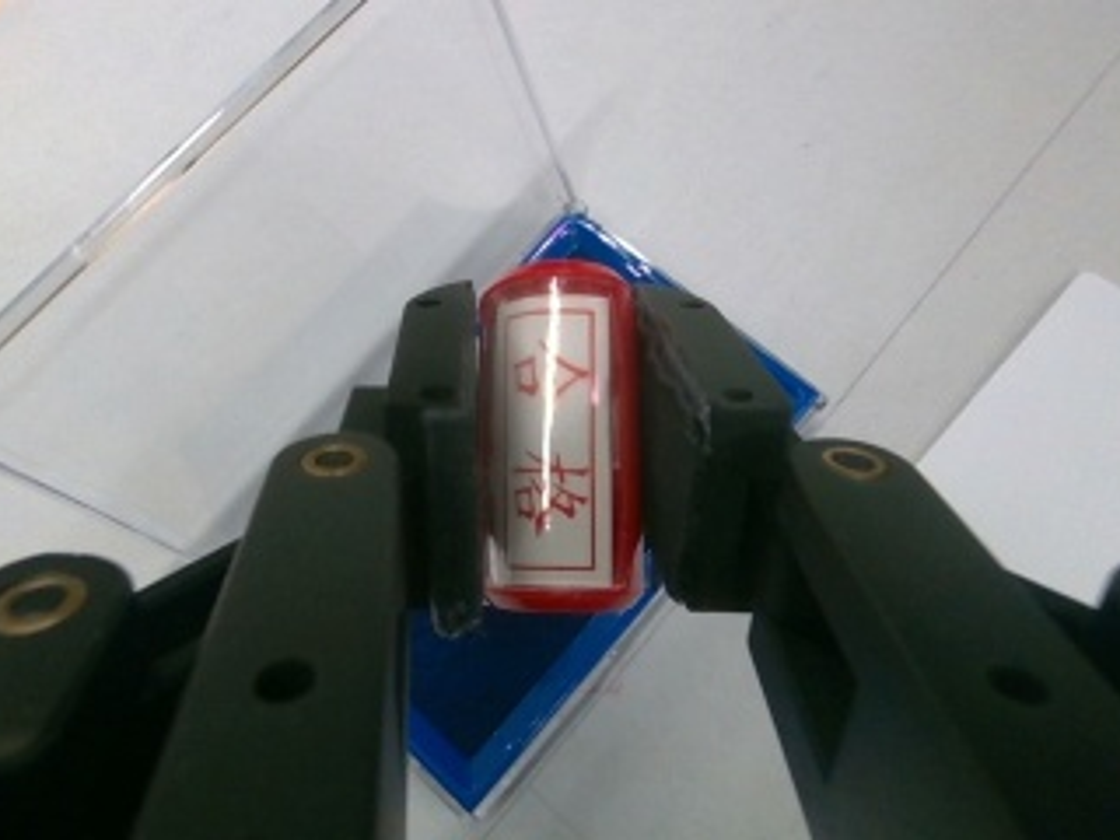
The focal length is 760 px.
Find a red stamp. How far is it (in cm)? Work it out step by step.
Location: (558, 460)
Opposite edges: (555, 264), (563, 610)
Apparent span = sqrt((563 - 555)^2 + (610 - 264)^2) = 346 px
True span ≈ 4.7 cm
Depth = focal length * true span / apparent span = 760 * 4.7 / 346 = 10.3 cm
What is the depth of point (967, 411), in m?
0.20
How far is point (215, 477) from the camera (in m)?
0.21
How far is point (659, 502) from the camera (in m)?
0.10
